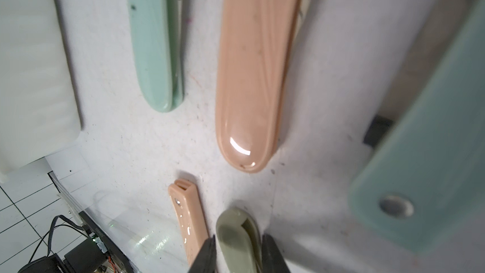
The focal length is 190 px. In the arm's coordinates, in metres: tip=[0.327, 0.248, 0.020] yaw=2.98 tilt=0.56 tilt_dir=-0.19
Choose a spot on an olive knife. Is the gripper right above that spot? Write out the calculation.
Olive knife: at (232, 228)
Where the gripper would land: (238, 248)
Offset right in the picture ≈ -0.004 m
Offset up in the picture ≈ 0.012 m
Picture right, in the arm's axes = (cos(yaw), sin(yaw)) = (cos(2.98), sin(2.98)) = (-0.987, 0.161)
Picture up, in the arm's axes = (-sin(yaw), cos(yaw)) = (-0.161, -0.987)
Move = offset right × picture right + offset up × picture up = -0.004 × (-0.987, 0.161) + 0.012 × (-0.161, -0.987) = (0.002, -0.012) m
Target = tip + move = (0.327, 0.248) + (0.002, -0.012) = (0.329, 0.236) m
Length of the move = √(0.002² + (-0.012)²) = 0.012 m
Lined up (within 0.02 m)? 0.012 < 0.02, so yes
